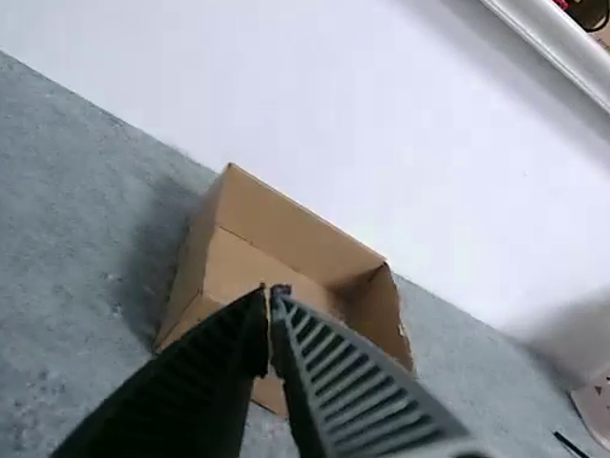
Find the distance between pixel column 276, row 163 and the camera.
486 mm
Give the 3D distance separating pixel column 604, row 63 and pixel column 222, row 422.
463 mm
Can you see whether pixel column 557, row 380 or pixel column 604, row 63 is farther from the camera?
pixel column 557, row 380
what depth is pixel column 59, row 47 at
421 mm
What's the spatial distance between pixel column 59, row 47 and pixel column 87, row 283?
220 mm
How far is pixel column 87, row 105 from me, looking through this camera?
438 mm
